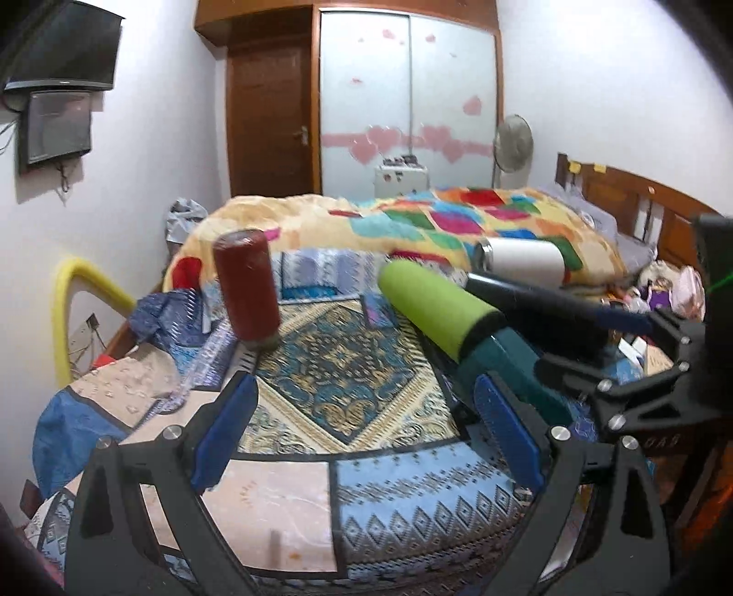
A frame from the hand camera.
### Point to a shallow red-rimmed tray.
Not visible

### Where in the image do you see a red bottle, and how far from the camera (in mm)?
[248, 287], 252 mm

